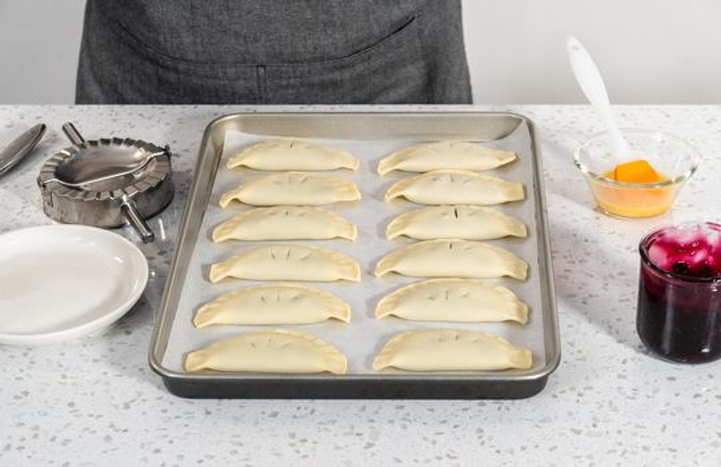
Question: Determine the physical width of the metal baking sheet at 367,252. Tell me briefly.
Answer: Maybe 1 ft.

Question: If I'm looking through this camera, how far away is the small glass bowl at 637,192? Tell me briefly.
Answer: The small glass bowl at 637,192 sits about 5 ft away.

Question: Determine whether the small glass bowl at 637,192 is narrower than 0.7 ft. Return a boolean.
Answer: True

